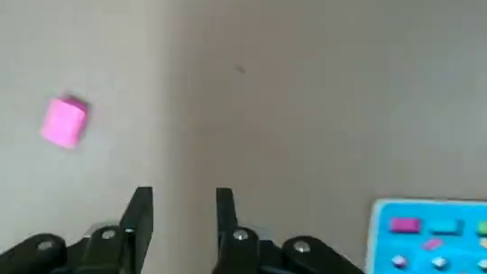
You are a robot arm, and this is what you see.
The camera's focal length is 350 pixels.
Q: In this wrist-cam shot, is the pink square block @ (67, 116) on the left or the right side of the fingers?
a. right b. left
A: b. left
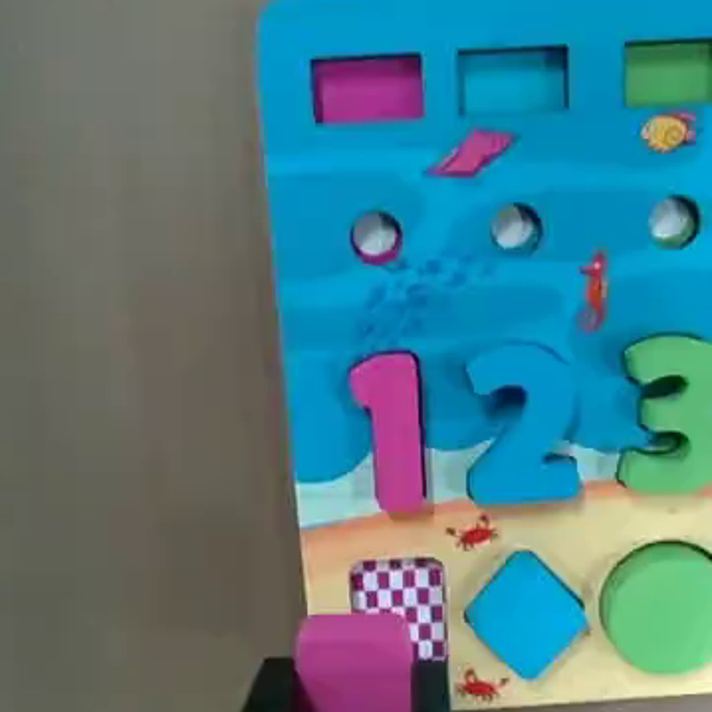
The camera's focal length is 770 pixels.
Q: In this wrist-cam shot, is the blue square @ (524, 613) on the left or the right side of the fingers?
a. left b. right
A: b. right
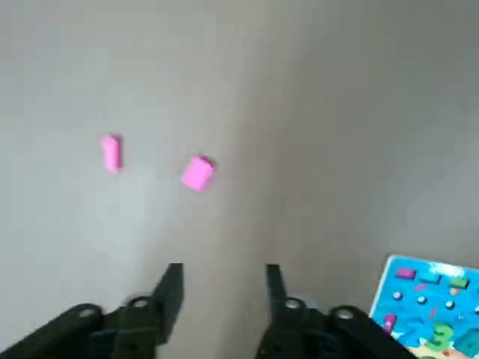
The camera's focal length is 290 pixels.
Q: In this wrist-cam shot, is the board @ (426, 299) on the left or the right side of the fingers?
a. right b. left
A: a. right
